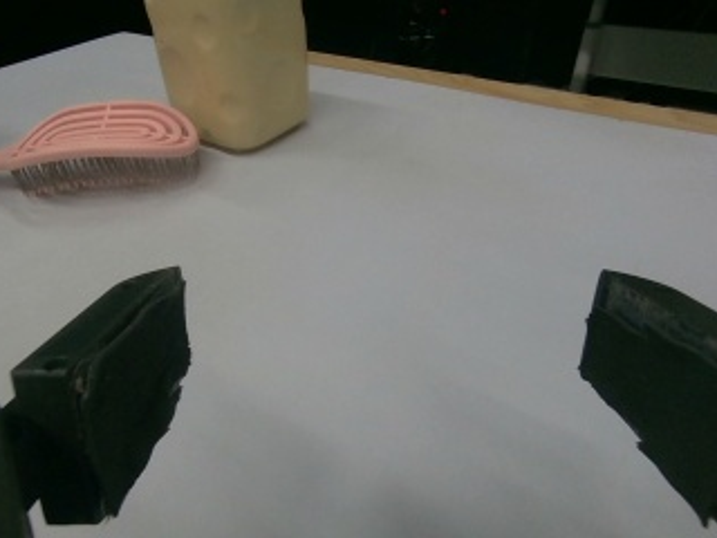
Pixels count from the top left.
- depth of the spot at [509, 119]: 0.376 meters
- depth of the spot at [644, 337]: 0.080 meters
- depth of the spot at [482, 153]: 0.333 meters
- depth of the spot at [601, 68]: 1.507 meters
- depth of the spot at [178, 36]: 0.297 meters
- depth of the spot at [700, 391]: 0.071 meters
